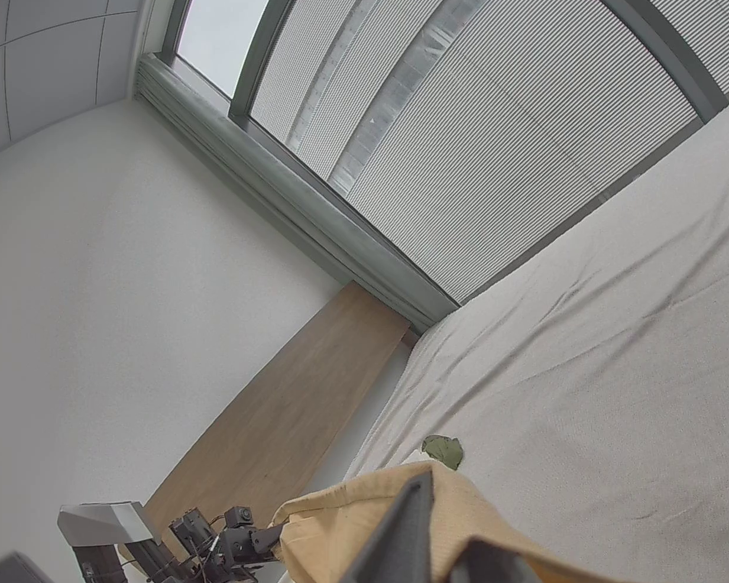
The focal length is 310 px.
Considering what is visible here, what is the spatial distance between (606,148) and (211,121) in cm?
181.3

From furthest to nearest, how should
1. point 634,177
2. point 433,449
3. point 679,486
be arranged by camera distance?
point 634,177 > point 433,449 > point 679,486

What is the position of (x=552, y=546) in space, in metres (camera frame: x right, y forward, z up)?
(0.205, 0.240, -0.301)

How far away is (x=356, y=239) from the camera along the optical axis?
1.448m

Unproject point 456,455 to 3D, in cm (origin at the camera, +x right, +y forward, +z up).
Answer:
(17.2, 54.0, -32.8)

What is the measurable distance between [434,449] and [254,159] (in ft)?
4.893

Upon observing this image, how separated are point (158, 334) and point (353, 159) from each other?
3.684ft

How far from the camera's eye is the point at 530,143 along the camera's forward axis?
97.7 cm

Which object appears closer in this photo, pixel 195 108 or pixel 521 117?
pixel 521 117

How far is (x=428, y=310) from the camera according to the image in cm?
147.5

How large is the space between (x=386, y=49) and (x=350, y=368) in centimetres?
133.8

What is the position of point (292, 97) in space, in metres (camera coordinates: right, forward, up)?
(-0.394, 1.421, 0.957)

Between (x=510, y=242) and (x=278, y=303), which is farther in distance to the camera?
(x=278, y=303)

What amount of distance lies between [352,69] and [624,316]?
1.375m

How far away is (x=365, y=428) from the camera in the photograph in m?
1.237

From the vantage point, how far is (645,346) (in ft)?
1.049

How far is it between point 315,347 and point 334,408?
0.903ft

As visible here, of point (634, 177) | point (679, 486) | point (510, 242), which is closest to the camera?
point (679, 486)

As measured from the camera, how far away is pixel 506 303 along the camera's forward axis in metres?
0.928

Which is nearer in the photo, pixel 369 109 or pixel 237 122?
pixel 369 109

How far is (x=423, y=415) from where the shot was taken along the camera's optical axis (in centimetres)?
83.7

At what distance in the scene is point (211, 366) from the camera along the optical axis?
3.772 ft

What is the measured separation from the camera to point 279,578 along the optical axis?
75.0 centimetres
